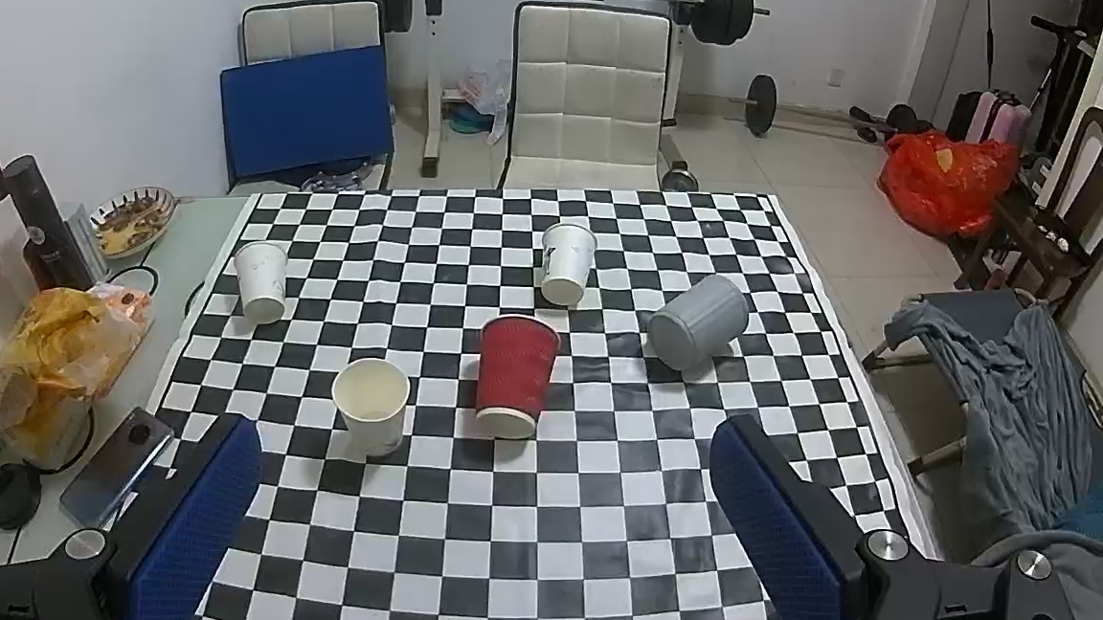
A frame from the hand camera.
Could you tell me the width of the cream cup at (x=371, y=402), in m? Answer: 0.070 m
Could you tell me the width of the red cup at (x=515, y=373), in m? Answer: 0.077 m
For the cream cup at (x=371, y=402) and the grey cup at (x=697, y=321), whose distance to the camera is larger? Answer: The grey cup
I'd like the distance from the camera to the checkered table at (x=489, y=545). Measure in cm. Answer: 53.2 cm
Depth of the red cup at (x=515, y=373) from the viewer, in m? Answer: 0.609 m
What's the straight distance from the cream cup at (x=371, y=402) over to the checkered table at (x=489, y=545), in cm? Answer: 18.5 cm
